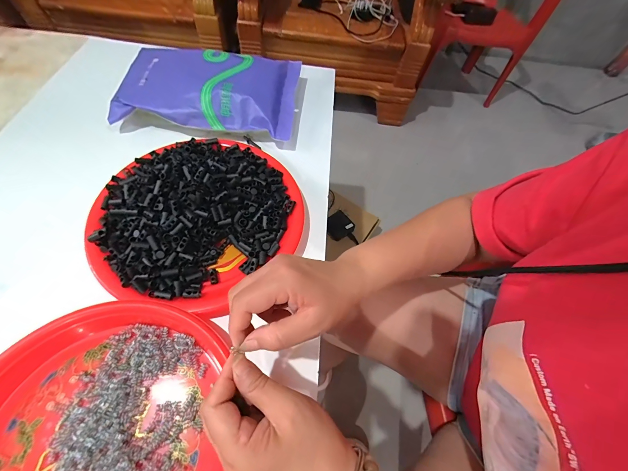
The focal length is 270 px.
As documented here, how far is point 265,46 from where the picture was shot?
1035 millimetres

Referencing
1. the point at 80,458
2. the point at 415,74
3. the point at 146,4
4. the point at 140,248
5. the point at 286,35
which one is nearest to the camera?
the point at 80,458

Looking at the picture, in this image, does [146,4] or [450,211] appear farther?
[146,4]

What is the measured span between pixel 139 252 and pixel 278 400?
0.229m

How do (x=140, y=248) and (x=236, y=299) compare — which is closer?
(x=236, y=299)

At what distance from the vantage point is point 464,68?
1743mm

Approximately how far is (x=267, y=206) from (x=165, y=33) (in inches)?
41.79

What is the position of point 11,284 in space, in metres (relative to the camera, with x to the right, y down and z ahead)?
(-0.464, 0.075, 0.418)

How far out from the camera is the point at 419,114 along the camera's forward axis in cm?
139.0

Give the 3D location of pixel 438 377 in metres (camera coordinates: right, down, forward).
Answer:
(0.182, 0.208, 0.398)

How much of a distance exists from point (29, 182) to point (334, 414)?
778mm

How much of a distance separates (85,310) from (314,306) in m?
0.244

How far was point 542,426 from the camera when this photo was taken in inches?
7.93

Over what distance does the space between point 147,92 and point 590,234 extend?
0.551 meters

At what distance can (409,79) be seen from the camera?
1124 millimetres

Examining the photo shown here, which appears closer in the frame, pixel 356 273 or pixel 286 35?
pixel 356 273

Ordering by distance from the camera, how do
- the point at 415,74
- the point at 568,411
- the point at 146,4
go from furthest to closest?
1. the point at 146,4
2. the point at 415,74
3. the point at 568,411

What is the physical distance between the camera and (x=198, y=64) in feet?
1.481

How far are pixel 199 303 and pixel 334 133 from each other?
128.1cm

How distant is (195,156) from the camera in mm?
372

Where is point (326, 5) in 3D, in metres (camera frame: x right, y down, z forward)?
(0.056, -1.001, 1.187)

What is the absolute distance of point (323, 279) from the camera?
0.219 metres

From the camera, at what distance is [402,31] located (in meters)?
1.083
